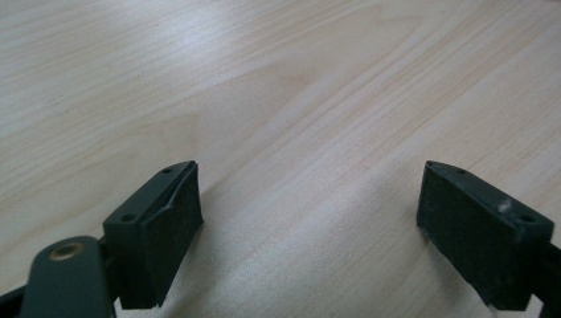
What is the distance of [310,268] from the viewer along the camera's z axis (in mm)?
101

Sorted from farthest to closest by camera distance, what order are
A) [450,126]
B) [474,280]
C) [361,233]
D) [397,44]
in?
[397,44]
[450,126]
[361,233]
[474,280]

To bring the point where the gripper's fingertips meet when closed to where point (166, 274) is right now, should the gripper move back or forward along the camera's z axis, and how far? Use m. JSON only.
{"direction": "back", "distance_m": 0.042}

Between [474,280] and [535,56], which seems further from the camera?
[535,56]

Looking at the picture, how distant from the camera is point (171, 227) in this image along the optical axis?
7.4 cm

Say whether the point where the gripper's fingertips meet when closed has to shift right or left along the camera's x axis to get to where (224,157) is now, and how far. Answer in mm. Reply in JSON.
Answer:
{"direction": "left", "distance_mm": 33}

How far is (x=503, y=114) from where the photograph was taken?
128 mm

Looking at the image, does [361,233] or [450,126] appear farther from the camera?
[450,126]

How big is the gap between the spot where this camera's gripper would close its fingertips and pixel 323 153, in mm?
15

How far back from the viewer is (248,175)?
0.117 meters

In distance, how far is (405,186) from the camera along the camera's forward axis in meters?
0.114

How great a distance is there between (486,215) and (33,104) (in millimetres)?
182

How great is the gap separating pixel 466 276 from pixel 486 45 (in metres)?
0.131

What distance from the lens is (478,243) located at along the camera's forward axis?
0.226ft

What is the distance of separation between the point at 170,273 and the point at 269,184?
5.2cm

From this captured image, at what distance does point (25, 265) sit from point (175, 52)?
0.111m

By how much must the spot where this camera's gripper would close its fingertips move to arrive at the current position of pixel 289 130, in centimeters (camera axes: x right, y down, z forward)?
(-0.6, -2.0, 1.3)

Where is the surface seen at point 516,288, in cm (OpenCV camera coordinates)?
(5.1, 2.8, 6.2)

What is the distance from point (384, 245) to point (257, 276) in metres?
0.047

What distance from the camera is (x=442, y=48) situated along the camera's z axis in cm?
14.8

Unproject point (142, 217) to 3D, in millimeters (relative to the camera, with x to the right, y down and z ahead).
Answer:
(-31, 13, 63)

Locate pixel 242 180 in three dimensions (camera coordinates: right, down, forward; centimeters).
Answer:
(-1.5, 0.9, 11.6)

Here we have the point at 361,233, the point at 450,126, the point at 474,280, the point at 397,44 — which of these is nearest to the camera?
the point at 474,280

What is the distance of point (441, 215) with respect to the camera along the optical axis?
8.2cm

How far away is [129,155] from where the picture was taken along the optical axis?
0.396 feet

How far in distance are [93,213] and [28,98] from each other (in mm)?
74

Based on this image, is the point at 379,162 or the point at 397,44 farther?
the point at 397,44
